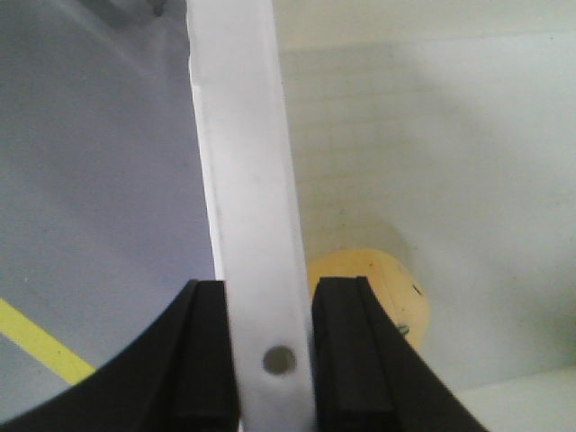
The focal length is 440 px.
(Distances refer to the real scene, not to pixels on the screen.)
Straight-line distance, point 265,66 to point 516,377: 0.327m.
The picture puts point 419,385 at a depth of 0.075m.
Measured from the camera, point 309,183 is 0.316m away.
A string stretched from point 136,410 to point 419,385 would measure 0.045m.
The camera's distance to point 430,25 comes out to 0.311m.
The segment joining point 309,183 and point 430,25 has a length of 0.138m.
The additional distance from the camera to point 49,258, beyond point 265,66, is 1.030m.
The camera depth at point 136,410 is 0.064m.
